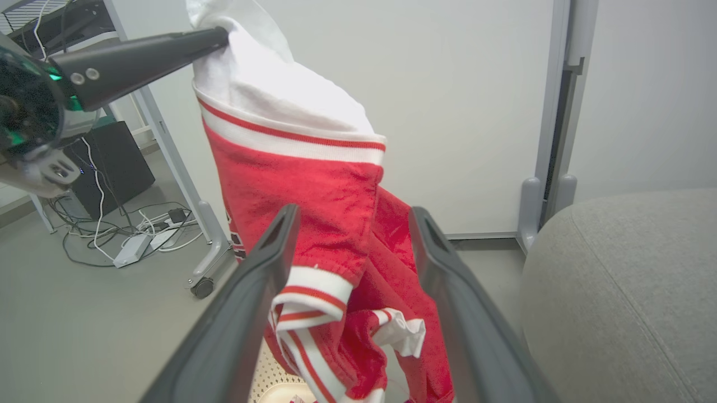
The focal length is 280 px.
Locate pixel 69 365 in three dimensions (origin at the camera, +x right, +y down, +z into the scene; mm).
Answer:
(-783, 455, 690)

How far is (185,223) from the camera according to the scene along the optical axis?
1.267 metres

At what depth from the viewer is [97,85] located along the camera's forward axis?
0.112 meters

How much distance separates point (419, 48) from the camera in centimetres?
56.3

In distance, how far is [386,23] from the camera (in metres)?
0.549

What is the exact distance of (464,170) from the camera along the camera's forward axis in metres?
0.679

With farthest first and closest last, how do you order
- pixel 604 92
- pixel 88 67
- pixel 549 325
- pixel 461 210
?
pixel 461 210, pixel 604 92, pixel 549 325, pixel 88 67

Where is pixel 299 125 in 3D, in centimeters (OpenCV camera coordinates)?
(-2.8, -3.7, 13.6)

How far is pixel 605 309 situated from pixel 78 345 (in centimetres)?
120.7

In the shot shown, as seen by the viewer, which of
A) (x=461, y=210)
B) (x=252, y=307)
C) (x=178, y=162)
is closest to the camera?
(x=252, y=307)

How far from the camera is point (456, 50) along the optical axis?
55.2 centimetres

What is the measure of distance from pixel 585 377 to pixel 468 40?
0.572 metres

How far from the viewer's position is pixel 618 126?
56.1 cm

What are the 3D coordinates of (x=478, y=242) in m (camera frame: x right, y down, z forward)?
(0.383, 0.133, 0.852)

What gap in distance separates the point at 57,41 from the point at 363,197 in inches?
46.82

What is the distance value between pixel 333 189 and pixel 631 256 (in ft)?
1.126

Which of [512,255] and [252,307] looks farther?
[512,255]

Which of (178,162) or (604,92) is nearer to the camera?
(604,92)

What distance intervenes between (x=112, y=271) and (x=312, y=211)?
1343mm

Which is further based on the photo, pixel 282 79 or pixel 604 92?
pixel 604 92

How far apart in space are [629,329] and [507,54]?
51.6 centimetres

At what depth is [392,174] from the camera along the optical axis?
71.8 centimetres

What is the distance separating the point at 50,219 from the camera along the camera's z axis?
1533mm
